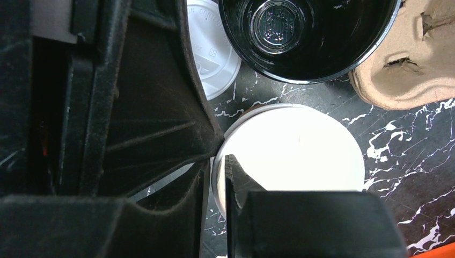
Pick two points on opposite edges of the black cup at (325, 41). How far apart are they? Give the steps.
Real span ≈ 7.5 cm
Edge pixels: (230, 41), (380, 41)
Apparent span = 380 - 230 = 150 px
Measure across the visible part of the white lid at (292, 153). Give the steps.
Real span ≈ 7.9 cm
Edge pixels: (213, 169), (355, 141)
Apparent span = sqrt((355 - 213)^2 + (169 - 141)^2) = 145 px
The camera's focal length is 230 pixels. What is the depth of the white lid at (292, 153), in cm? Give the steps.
Distance from the camera = focal length * real span / apparent span = 230 * 7.9 / 145 = 12.5 cm
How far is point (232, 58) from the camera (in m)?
0.200
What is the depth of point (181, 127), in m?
0.102
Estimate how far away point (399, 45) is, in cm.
19.8
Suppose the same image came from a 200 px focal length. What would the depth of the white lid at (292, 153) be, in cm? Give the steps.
Distance from the camera = focal length * real span / apparent span = 200 * 7.9 / 145 = 10.9 cm
